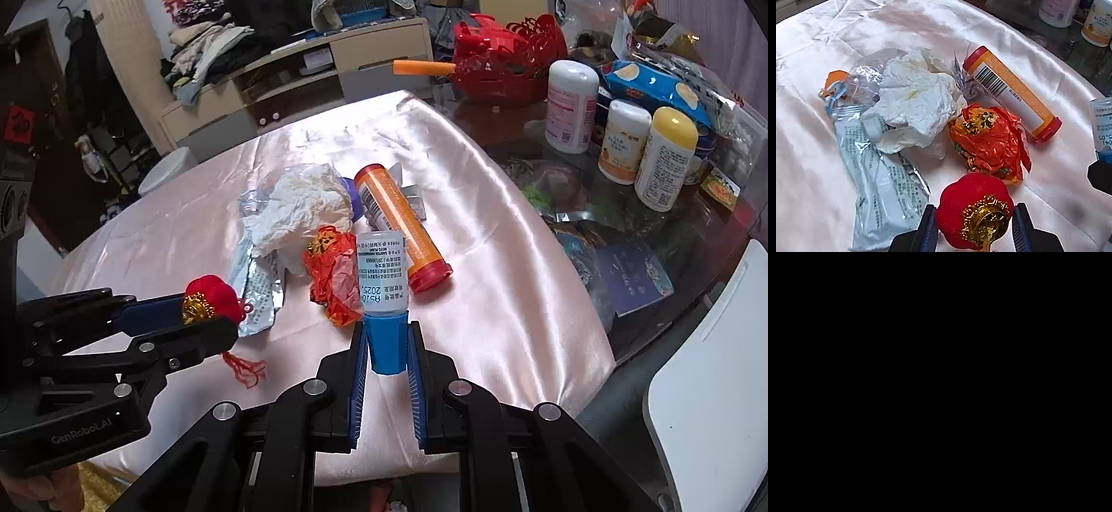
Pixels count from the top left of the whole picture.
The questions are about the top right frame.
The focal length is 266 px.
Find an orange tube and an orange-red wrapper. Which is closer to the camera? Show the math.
Orange tube: pixel (1011, 92), depth ≈ 21.7 cm
Orange-red wrapper: pixel (989, 141), depth ≈ 18.7 cm
Compare the depths: 18.7 < 21.7
Closer to the camera: orange-red wrapper
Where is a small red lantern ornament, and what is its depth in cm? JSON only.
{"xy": [974, 219], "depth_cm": 10.6}
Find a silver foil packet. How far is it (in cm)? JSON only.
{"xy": [882, 178], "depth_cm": 17.5}
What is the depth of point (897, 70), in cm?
18.9
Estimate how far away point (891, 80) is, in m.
0.185
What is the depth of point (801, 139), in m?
0.208
